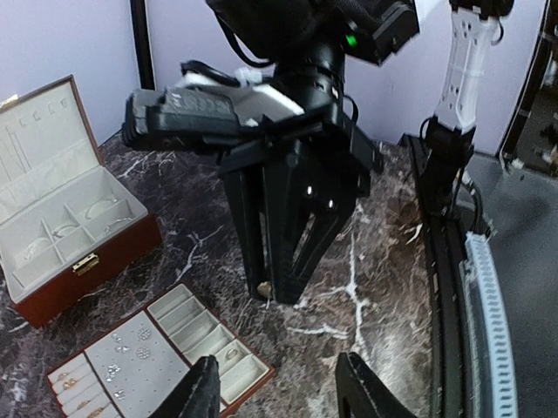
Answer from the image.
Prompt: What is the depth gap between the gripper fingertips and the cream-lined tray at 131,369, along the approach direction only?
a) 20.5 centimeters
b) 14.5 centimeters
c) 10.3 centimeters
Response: c)

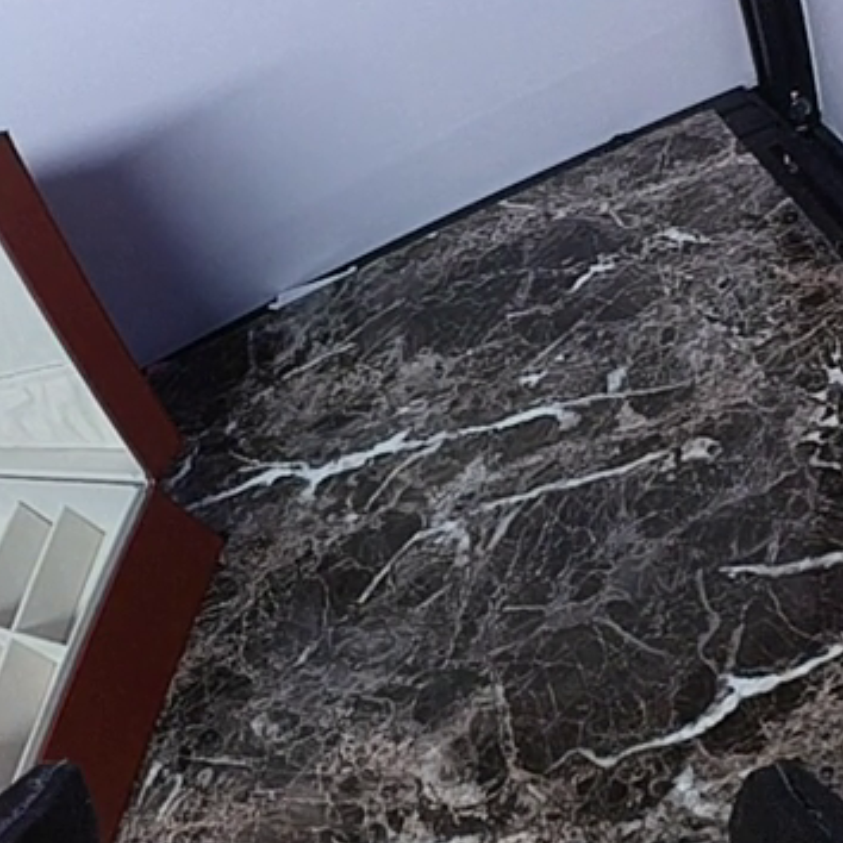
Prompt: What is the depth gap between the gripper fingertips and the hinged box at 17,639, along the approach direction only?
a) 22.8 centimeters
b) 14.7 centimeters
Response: a)

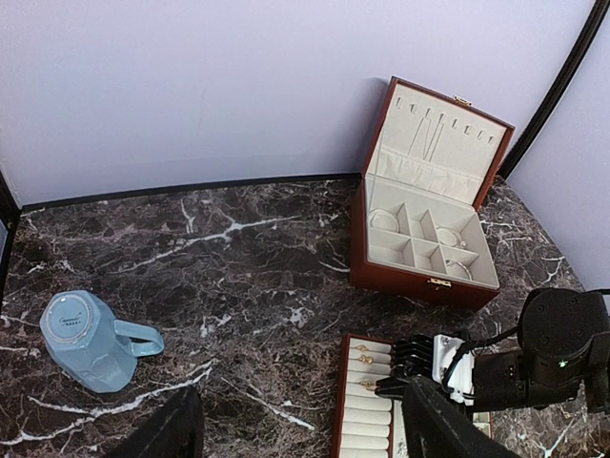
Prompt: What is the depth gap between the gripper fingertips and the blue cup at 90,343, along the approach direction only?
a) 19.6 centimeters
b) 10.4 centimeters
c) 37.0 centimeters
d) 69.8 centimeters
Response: b)

